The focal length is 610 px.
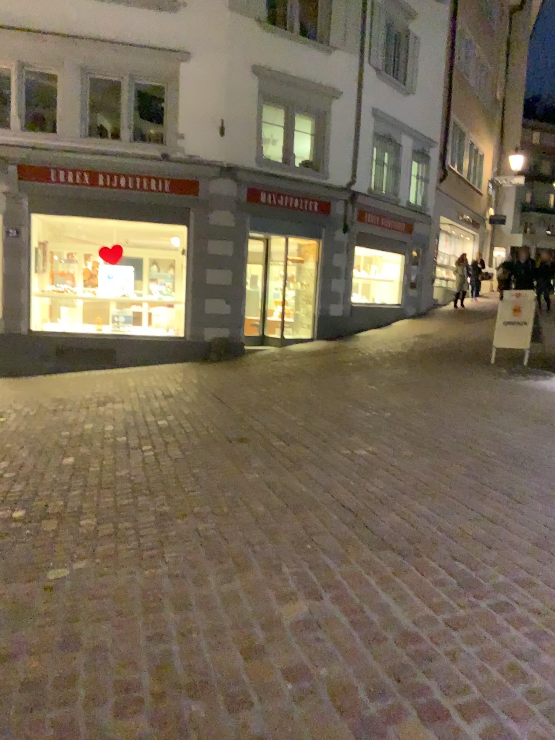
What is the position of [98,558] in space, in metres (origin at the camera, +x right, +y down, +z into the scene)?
(-0.88, 0.97, 3.03)

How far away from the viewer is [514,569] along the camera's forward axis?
264 centimetres

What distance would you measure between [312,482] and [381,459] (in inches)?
27.5

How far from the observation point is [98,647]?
7.34 feet

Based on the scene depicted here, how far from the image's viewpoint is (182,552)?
303 centimetres

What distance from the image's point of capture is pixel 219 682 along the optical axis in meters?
2.00

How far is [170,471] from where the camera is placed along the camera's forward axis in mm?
4527

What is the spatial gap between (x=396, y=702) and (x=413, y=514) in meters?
1.57

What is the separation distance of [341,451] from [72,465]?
6.97 ft

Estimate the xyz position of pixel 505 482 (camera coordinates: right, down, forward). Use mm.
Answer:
(1428, 752, 3812)

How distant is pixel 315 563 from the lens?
2.81m

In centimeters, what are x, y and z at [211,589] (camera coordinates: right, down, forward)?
(-28, 97, 262)

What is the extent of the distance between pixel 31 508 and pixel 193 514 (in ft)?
3.63

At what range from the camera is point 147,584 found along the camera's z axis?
271cm

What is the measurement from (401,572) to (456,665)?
68cm

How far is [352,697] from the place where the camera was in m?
1.89

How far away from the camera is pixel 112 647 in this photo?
223 cm
